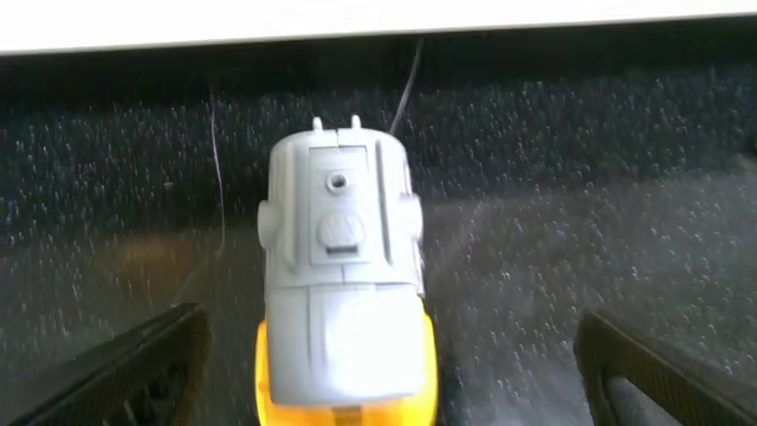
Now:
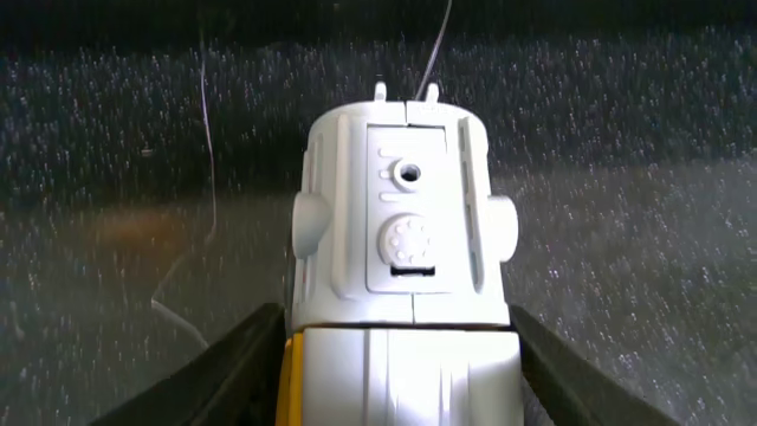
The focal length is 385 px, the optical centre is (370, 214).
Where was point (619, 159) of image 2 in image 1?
[560, 179]
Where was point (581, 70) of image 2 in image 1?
[527, 107]
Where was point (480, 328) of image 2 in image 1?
moved
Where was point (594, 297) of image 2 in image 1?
[540, 294]
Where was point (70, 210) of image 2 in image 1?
[106, 233]
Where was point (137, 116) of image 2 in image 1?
[160, 156]
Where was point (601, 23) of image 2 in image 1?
[544, 67]
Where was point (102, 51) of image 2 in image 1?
[131, 105]
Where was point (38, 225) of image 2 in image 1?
[80, 246]
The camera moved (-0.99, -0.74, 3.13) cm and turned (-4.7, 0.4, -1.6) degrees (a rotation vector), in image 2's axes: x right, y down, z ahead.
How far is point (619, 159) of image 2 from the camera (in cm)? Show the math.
Same point in image 1: (560, 179)
Lens distortion: small
Corrected for the turn = (560, 179) rotated by (4.7, -0.4, 1.6) degrees = (560, 152)
Parallax in x = 560 - 619 = -59 px
Pixels from centre = 560 - 370 = 190 px
Depth = (focal length · move right - pixels from centre · move ahead) / parallax = (385 · (-0.99) - 190 · 3.13) / (-59) = (-381.15 - 594.7) / (-59) = -975.85 / (-59) = 16.5 cm
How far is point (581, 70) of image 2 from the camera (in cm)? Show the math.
Same point in image 1: (527, 107)
Lens distortion: small
Corrected for the turn = (527, 107) rotated by (4.7, -0.4, 1.6) degrees = (531, 77)
Parallax in x = 531 - 581 = -50 px
Pixels from centre = 531 - 370 = 161 px
Depth = (focal length · move right - pixels from centre · move ahead) / parallax = (385 · (-0.99) - 161 · 3.13) / (-50) = (-381.15 - 503.93) / (-50) = -885.08 / (-50) = 17.7 cm
